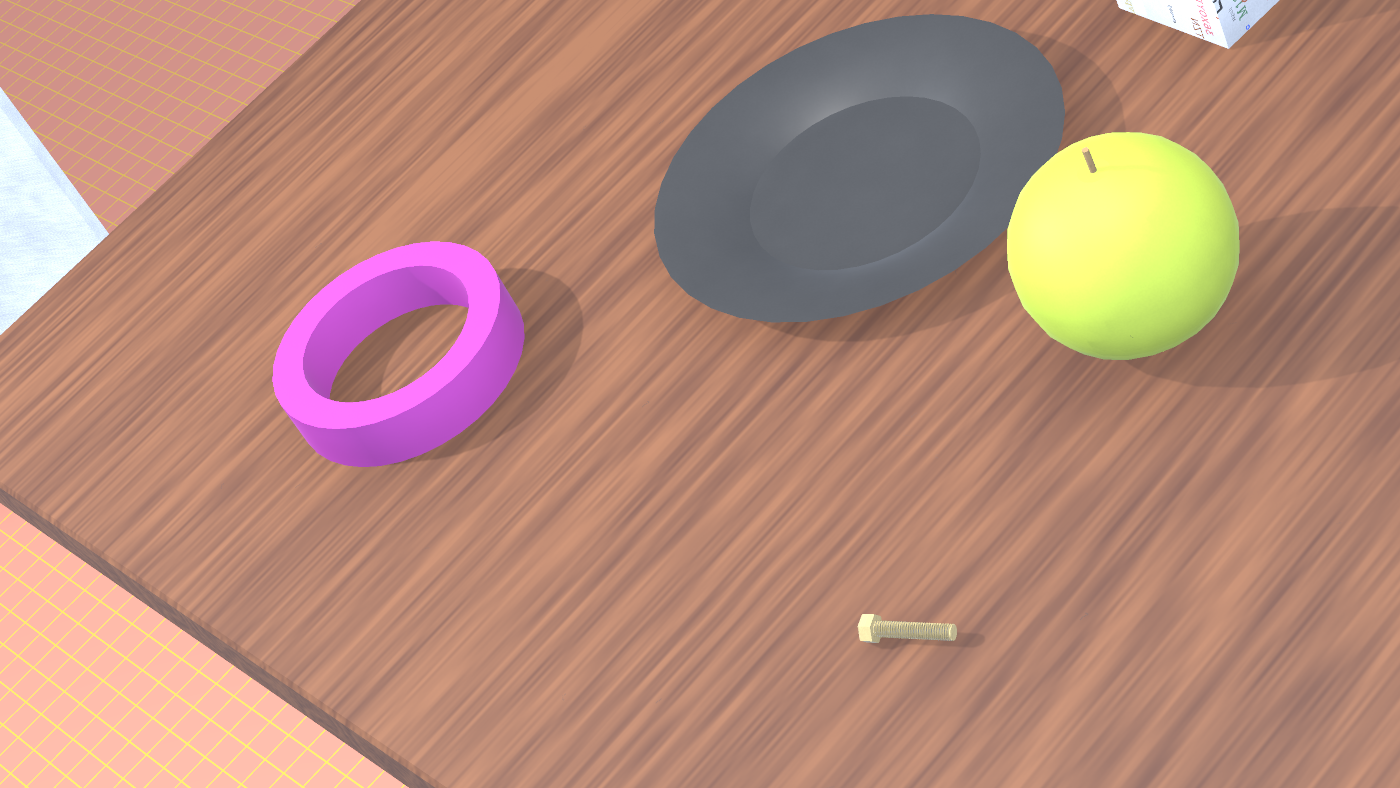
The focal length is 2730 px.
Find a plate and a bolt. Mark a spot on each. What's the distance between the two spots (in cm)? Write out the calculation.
Plate: at (857, 168), depth ≈ 111.1 cm
Bolt: at (904, 630), depth ≈ 93.2 cm
Gap in the image plane ≈ 17.3 cm
Depth gap = 111.1 − 93.2 = 17.9 cm
Total distance = √(gap in the image plane² + depth gap²) = √(17.3² + 17.9²) = 24.9 cm
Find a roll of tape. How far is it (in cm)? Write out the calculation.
Pixel: (426, 398)
Edges: (295, 423), (503, 285)
Span in pixels = √((503 − 295)² + (423 − 285)²) = 250 px
Actual span ≈ 10.2 cm
Depth = focal length × actual span / span in pixels = 2730 × 10.2 / 250 = 111.4 cm
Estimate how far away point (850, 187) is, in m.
1.105
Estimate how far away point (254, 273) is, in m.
1.229
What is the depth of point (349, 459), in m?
1.109
